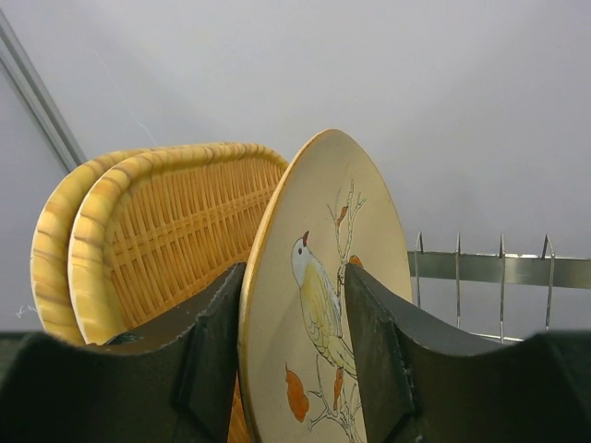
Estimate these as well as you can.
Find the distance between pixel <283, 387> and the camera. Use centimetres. 13
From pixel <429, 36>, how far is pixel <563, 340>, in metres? 0.37
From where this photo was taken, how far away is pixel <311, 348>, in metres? 0.15
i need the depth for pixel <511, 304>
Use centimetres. 47
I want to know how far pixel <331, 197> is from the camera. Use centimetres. 18
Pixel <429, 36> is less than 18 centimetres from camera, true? Nope.
